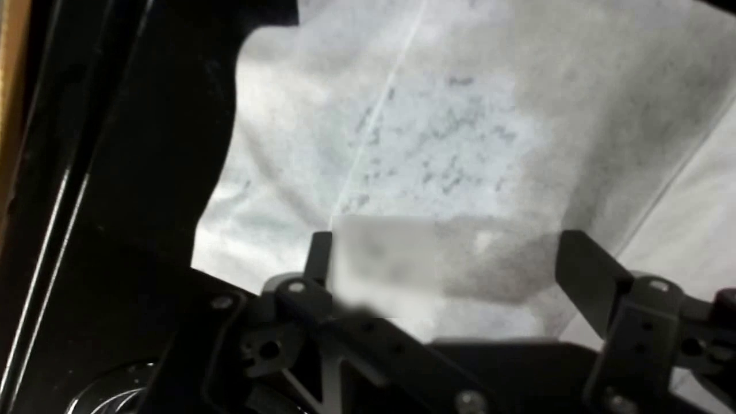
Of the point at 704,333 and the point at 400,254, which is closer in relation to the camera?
the point at 704,333

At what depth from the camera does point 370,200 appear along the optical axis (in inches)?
6.64

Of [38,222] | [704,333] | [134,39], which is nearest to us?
[704,333]

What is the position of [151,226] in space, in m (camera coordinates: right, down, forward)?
(-0.098, 0.008, 0.188)

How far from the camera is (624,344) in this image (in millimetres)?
84

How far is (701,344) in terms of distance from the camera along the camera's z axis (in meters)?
0.103

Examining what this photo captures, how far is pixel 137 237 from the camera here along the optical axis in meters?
0.191

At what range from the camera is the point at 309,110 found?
6.31 inches

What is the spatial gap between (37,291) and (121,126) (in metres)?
0.105

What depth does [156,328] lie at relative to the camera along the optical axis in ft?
0.679

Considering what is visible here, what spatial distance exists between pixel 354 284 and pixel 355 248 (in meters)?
0.017

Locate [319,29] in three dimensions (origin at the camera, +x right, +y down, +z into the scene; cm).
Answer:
(-1.8, -6.4, 15.0)

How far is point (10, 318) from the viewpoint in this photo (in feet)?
0.724

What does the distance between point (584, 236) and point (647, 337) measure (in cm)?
6.8

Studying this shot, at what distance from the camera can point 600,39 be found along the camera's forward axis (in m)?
0.138

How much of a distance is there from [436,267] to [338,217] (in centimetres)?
4.5

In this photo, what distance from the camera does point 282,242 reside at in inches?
7.09

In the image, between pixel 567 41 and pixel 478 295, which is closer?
pixel 567 41

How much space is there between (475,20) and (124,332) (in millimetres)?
214

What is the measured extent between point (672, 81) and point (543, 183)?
0.166 ft

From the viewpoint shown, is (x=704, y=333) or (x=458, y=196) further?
(x=458, y=196)

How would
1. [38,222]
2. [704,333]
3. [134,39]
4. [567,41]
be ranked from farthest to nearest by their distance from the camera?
[38,222] → [134,39] → [567,41] → [704,333]

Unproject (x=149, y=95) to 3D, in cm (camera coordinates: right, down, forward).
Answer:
(-8.8, -4.5, 16.8)
